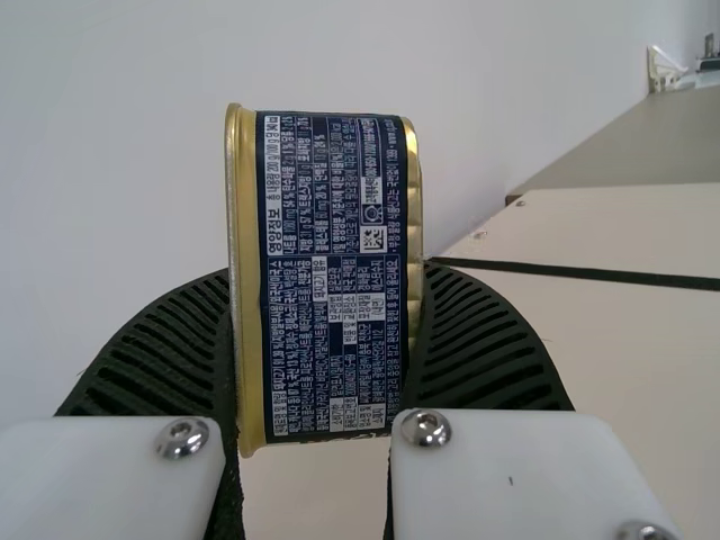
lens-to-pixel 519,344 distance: 9.3 cm.
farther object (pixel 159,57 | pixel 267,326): Pixel 159,57.
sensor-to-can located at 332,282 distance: 10.3 cm.
